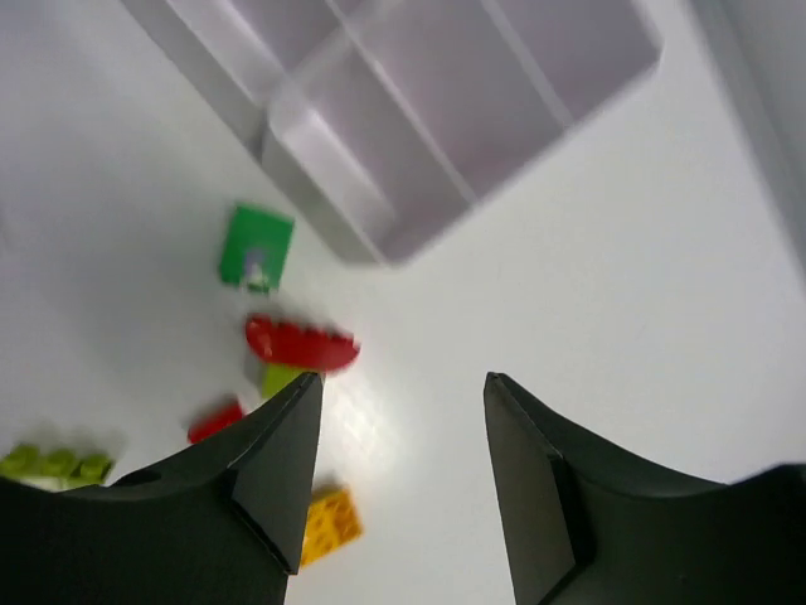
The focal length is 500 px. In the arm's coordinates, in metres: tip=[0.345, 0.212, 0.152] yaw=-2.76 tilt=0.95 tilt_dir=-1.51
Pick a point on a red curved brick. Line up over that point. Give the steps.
Red curved brick: pixel (304, 342)
Going straight down, the gripper lands at: (309, 354)
Error right in the image ≈ -0.003 m
Error up in the image ≈ 0.007 m
Image right, in the arm's axes = (cos(yaw), sin(yaw)) = (cos(-2.76), sin(-2.76)) = (-0.928, -0.372)
Image up, in the arm's axes = (-sin(yaw), cos(yaw)) = (0.372, -0.928)
Move = error right × image right + error up × image up = -0.003 × (-0.928, -0.372) + 0.007 × (0.372, -0.928) = (0.005, -0.005) m
Target = tip + move = (0.345, 0.212) + (0.005, -0.005) = (0.350, 0.207) m
Distance to move = √(0.005² + (-0.005)²) = 0.007 m
Lined up before moving (within 0.02 m)? 0.007 < 0.02, so yes
